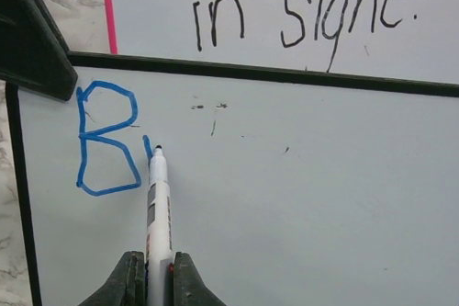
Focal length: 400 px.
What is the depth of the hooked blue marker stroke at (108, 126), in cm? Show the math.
Real size ≈ 5.8 cm
Endpoints: (108, 83), (108, 193)
Size in pixels = 193 - 83 = 110 px
Depth = focal length · real size / size in pixels = 400 · 5.8 / 110 = 21.1 cm
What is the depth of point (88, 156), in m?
0.205
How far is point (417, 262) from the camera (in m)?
0.253
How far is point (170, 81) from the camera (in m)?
0.186
